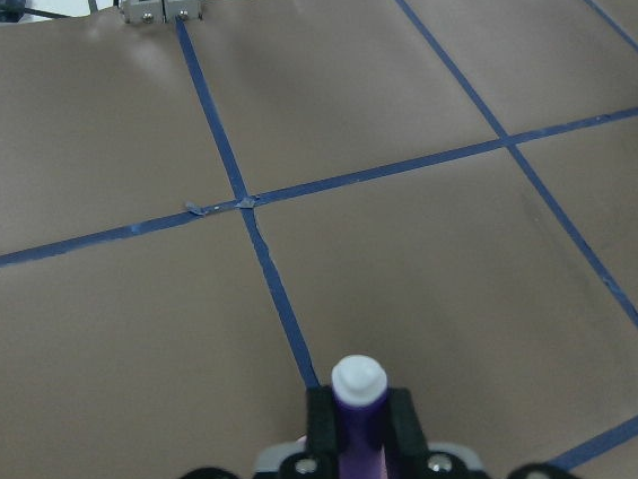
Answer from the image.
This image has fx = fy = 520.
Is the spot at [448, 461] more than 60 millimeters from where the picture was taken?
Yes
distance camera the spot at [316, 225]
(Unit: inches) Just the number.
15.2
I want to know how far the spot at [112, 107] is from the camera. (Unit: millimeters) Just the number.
416
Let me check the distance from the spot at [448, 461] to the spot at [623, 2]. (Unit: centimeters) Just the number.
68.8
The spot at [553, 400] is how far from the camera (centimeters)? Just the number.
34.1
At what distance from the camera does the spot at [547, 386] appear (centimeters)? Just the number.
34.5
